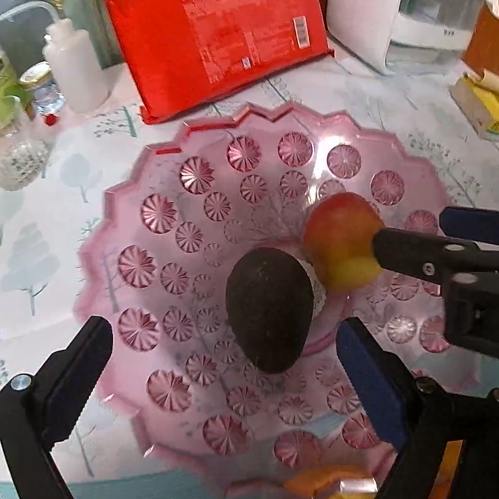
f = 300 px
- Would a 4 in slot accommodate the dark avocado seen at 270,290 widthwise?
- Yes.
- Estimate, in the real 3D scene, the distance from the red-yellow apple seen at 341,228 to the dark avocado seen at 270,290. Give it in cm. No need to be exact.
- Roughly 6 cm.
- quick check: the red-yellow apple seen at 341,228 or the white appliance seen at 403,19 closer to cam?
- The red-yellow apple.
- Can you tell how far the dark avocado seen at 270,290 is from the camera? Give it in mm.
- Roughly 174 mm.
